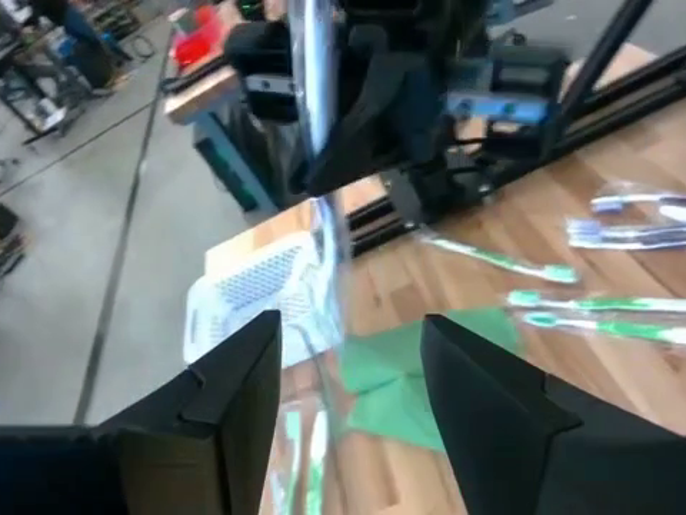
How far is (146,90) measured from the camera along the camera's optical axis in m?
4.85

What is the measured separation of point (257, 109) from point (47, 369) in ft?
8.73

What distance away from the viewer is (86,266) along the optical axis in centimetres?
293.1

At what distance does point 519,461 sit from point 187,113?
5.313 feet

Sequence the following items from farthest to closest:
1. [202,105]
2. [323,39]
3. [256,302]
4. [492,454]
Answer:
[202,105]
[256,302]
[323,39]
[492,454]

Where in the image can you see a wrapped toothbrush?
(317, 309)

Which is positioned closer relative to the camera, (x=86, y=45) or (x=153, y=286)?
(x=153, y=286)

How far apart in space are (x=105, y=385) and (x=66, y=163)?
3.28 metres

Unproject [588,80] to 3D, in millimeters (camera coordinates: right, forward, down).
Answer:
(291, 568, -210)

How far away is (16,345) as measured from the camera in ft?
8.76

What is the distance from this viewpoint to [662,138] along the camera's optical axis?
0.59 metres

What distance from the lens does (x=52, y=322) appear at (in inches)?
105.23

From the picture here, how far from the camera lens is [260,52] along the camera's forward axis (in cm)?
26.2

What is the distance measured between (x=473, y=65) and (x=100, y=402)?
2267mm

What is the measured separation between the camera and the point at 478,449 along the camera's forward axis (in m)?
0.08

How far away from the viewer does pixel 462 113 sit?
23.6 cm

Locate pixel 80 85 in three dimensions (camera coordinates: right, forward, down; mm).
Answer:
(-2985, 5060, -1962)

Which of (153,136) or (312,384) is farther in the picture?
(153,136)
